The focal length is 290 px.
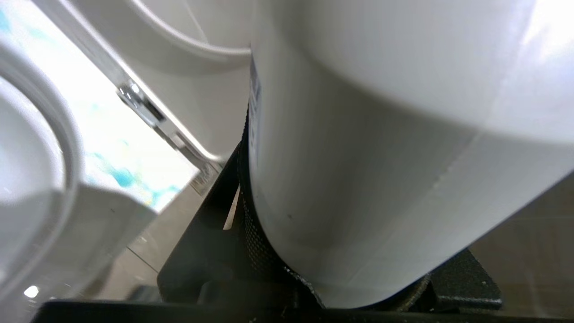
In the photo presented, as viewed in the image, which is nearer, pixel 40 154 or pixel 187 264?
pixel 187 264

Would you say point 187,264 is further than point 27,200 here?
No

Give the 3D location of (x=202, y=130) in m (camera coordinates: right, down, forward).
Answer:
(-0.106, -0.040, 0.360)

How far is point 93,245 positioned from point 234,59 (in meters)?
0.252

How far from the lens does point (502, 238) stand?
74.6 centimetres

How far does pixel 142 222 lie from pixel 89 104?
15.2 centimetres

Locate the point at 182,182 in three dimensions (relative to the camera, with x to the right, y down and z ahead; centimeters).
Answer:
(-14.5, 2.7, 39.7)

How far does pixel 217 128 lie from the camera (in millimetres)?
351

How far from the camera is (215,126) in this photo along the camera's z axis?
0.350 meters

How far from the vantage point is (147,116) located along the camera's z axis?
1.190ft

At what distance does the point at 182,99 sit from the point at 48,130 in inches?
7.05

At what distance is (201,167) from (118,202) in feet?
0.374

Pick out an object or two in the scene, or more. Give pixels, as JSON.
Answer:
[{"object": "cleaner", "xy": [381, 156]}]

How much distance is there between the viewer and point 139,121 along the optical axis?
0.367 meters

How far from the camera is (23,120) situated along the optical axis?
348 mm

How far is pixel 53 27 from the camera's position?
317 millimetres

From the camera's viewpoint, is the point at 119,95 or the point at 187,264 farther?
the point at 119,95

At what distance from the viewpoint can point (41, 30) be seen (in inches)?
12.19
